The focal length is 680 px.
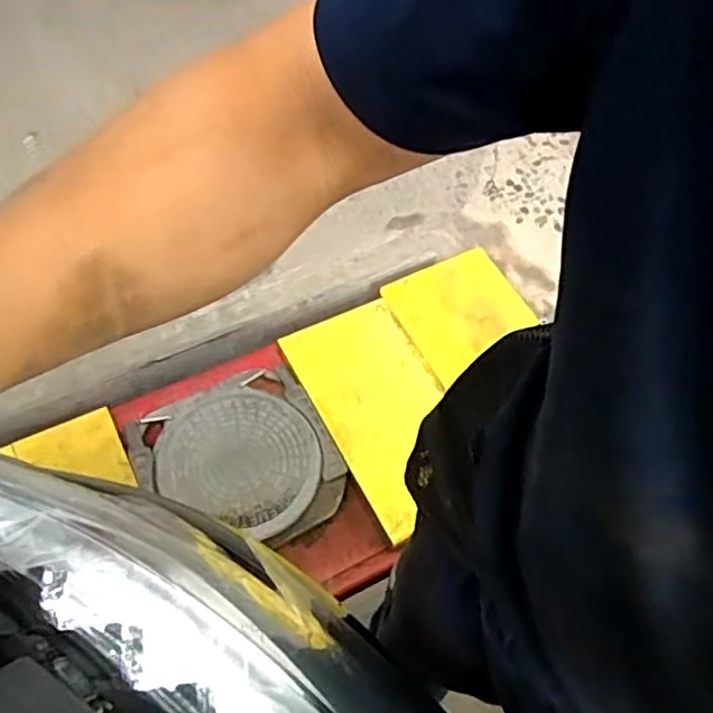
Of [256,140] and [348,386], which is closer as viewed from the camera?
[256,140]

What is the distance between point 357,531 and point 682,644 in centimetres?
116.5

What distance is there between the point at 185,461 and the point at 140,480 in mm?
97

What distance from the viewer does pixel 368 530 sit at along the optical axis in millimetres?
1418

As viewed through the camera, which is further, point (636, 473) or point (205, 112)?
point (205, 112)

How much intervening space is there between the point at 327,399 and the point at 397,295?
359 mm

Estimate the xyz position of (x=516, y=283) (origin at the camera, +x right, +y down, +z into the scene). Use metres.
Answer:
(0.406, -0.187, 1.735)

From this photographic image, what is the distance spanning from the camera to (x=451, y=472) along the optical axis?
0.453 meters

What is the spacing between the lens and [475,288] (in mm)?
1727

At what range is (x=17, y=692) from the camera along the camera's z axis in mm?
314

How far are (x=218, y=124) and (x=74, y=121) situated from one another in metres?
1.904

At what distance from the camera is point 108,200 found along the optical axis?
0.279 metres

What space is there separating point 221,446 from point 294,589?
961 millimetres

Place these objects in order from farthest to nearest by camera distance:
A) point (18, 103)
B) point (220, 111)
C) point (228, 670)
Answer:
point (18, 103) > point (228, 670) > point (220, 111)

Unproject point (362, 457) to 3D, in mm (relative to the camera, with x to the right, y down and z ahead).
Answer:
(13, 213, 1431)

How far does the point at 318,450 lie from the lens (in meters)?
1.448

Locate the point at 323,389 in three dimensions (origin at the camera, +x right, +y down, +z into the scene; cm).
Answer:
(-7.2, 7.2, 149.3)

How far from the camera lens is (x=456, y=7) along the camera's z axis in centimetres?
25.3

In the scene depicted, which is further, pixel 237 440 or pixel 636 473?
pixel 237 440

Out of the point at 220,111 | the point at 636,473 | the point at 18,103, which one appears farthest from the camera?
the point at 18,103

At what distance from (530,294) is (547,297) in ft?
0.138

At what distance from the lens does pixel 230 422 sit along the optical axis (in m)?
1.455

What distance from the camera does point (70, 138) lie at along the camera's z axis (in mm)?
1940
